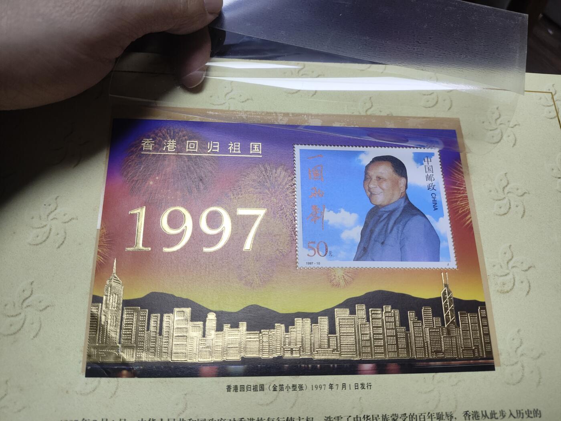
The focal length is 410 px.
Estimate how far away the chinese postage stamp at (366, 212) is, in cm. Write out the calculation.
Edge pixels: (295, 212), (448, 212)
True span ≈ 6.0 cm
Span in pixels = 448 - 295 = 153 px
Distance from the camera = focal length · true span / span in pixels = 410 · 6.0 / 153 = 16.1 cm
